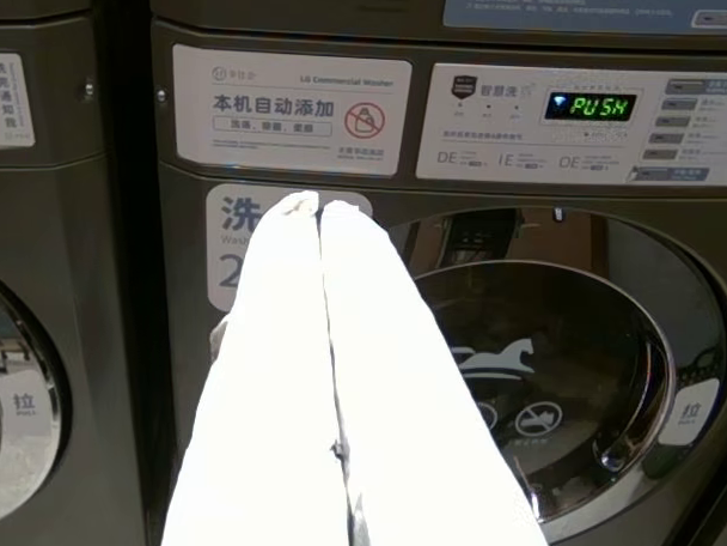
A string stretched from point <722, 396> to point <500, 98> would measure 490 mm.
The camera sees point <148, 497> at a depth of 1073 mm.
Measured from the camera, point <162, 86> is 669 mm away.
